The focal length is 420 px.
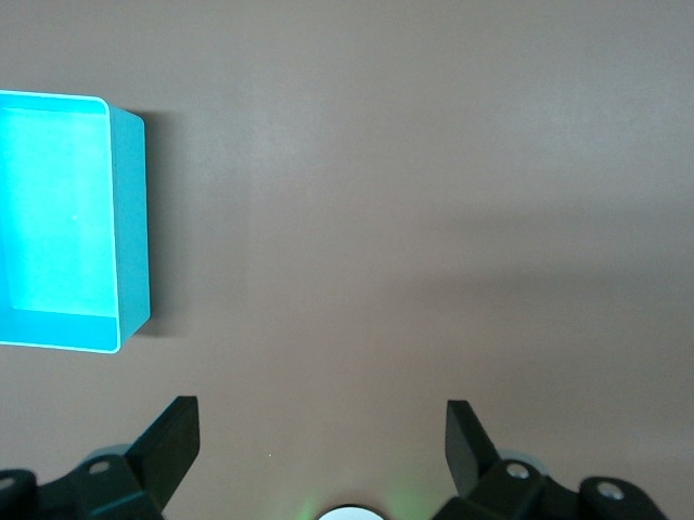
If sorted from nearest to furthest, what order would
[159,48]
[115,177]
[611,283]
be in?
[115,177] → [159,48] → [611,283]

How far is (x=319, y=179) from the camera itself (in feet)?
1.95

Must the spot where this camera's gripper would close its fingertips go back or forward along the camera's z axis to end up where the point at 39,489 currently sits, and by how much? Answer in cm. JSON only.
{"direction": "back", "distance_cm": 6.1}

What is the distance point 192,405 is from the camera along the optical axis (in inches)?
5.70

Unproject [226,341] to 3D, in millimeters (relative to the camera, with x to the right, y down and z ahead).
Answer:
(-193, 120, 652)

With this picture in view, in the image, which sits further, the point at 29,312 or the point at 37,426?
the point at 37,426

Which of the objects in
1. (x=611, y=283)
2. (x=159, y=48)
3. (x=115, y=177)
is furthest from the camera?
(x=611, y=283)

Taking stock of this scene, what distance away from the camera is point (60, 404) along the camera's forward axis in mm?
685

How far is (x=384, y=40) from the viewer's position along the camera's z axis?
21.70 inches

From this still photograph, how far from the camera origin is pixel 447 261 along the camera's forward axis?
2.009 ft

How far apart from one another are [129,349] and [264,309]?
0.753ft

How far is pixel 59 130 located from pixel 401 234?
1.679ft

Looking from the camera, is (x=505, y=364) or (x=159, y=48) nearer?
(x=159, y=48)

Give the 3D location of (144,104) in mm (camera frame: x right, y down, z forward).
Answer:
(-286, -223, 579)

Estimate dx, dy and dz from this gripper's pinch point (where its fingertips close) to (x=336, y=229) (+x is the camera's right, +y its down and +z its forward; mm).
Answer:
(-9, -114, 443)

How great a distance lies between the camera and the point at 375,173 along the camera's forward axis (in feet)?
1.93

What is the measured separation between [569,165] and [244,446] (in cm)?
65.9

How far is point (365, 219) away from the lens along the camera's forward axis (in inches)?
23.75

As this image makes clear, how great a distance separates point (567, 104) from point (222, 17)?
47.5 cm

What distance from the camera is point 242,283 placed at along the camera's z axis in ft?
2.07

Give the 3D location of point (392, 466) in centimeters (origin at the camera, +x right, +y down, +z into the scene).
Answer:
(6.8, 33.2, 68.9)

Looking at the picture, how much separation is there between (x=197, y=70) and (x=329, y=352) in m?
0.44

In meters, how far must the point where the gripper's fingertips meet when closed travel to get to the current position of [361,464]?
0.59

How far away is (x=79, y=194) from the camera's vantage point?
61.4 cm

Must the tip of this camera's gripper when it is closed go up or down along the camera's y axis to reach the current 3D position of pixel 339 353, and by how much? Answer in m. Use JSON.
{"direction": "down", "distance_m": 0.075}

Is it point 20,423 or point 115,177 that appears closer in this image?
point 115,177

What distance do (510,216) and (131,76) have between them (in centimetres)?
56.1
